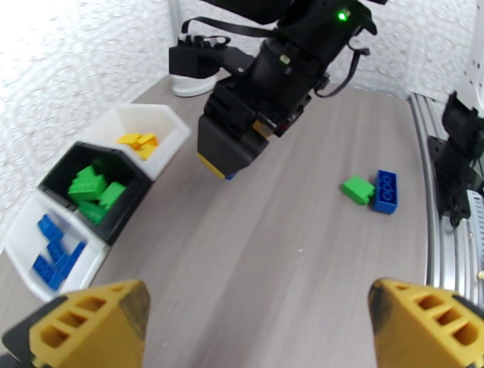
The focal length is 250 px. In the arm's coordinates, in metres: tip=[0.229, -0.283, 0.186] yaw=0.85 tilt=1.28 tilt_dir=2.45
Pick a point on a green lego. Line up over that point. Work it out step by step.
Green lego: at (357, 188)
Going straight down, the gripper lands at: (268, 347)
Offset right in the picture ≈ 0.131 m
Offset up in the picture ≈ 0.196 m
Picture right, in the arm's axes = (cos(yaw), sin(yaw)) = (cos(0.85), sin(0.85)) = (0.660, 0.751)
Picture up, in the arm's axes = (-sin(yaw), cos(yaw)) = (-0.751, 0.660)
Move = offset right × picture right + offset up × picture up = 0.131 × (0.660, 0.751) + 0.196 × (-0.751, 0.660) = (-0.061, 0.228) m
Target = tip + move = (0.229, -0.283) + (-0.061, 0.228) = (0.168, -0.055) m
Distance to move = √((-0.061)² + 0.228²) = 0.236 m
Lined up already (within 0.02 m)? 0.236 ≥ 0.02, so no
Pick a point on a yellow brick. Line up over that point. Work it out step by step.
Yellow brick: at (148, 138)
Going straight down, the gripper lands at: (268, 347)
Offset right in the picture ≈ -0.200 m
Offset up in the picture ≈ 0.314 m
Picture right, in the arm's axes = (cos(yaw), sin(yaw)) = (cos(0.85), sin(0.85)) = (0.660, 0.751)
Picture up, in the arm's axes = (-sin(yaw), cos(yaw)) = (-0.751, 0.660)
Move = offset right × picture right + offset up × picture up = -0.200 × (0.660, 0.751) + 0.314 × (-0.751, 0.660) = (-0.368, 0.057) m
Target = tip + move = (0.229, -0.283) + (-0.368, 0.057) = (-0.139, -0.226) m
Distance to move = √((-0.368)² + 0.057²) = 0.372 m
Lined up already (within 0.02 m)? 0.372 ≥ 0.02, so no
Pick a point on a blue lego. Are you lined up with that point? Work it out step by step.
Blue lego: at (385, 203)
Going straight down, the gripper lands at: (268, 347)
Offset right in the picture ≈ 0.163 m
Offset up in the picture ≈ 0.161 m
Picture right, in the arm's axes = (cos(yaw), sin(yaw)) = (cos(0.85), sin(0.85)) = (0.660, 0.751)
Picture up, in the arm's axes = (-sin(yaw), cos(yaw)) = (-0.751, 0.660)
Move = offset right × picture right + offset up × picture up = 0.163 × (0.660, 0.751) + 0.161 × (-0.751, 0.660) = (-0.013, 0.229) m
Target = tip + move = (0.229, -0.283) + (-0.013, 0.229) = (0.216, -0.054) m
Distance to move = √((-0.013)² + 0.229²) = 0.229 m
Lined up (within 0.02 m)? 0.229 ≥ 0.02, so no
